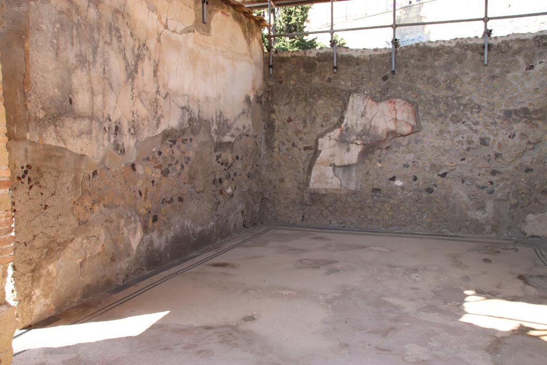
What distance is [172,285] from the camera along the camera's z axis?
2.88 metres

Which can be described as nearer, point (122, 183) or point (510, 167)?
point (122, 183)

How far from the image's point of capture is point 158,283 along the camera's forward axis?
290 centimetres

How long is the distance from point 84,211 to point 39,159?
1.39ft

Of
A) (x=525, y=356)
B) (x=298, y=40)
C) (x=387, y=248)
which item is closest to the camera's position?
(x=525, y=356)

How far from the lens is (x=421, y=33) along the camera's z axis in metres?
13.4

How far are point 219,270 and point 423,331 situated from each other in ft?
5.06

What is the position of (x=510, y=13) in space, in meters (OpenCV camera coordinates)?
(4.97, -3.54, 9.29)

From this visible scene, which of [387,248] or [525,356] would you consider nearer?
[525,356]

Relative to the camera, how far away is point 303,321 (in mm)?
2299

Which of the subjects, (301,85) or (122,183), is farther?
(301,85)

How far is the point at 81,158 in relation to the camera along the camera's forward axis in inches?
98.8

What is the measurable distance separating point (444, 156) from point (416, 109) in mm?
542

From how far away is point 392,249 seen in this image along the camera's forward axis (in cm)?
383

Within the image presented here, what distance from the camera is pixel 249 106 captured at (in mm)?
4641

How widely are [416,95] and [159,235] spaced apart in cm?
284

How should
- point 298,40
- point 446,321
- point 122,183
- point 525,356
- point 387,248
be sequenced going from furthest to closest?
point 298,40, point 387,248, point 122,183, point 446,321, point 525,356

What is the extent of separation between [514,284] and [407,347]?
1.31 metres

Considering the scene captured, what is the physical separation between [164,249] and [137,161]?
0.73 m

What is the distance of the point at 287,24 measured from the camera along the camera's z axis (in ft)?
40.2

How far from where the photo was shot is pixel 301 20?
12.2 meters

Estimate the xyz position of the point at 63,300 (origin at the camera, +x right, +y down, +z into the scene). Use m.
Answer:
(-1.15, 0.64, 2.42)

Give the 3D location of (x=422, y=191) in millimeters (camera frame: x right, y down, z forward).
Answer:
(1505, 92, 4465)
